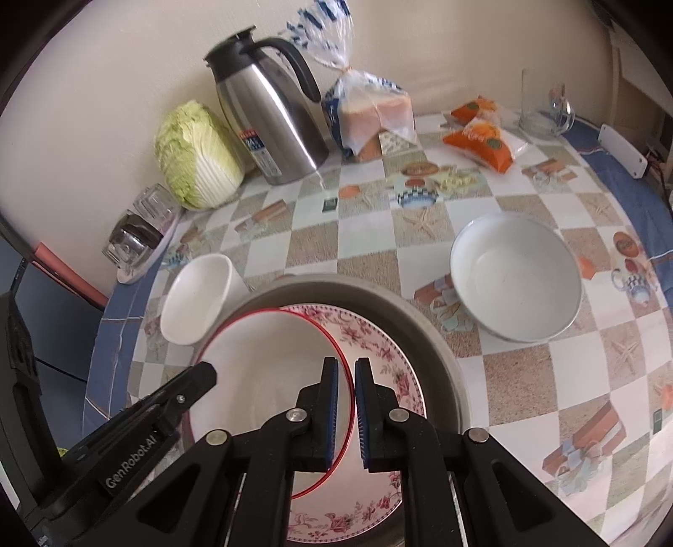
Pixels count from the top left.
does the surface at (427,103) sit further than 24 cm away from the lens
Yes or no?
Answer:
Yes
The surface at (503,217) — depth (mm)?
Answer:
183 mm
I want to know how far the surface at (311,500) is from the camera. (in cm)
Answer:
14.5 cm
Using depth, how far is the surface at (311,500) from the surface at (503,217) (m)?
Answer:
0.273 m
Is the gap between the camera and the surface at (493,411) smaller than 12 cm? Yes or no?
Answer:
No
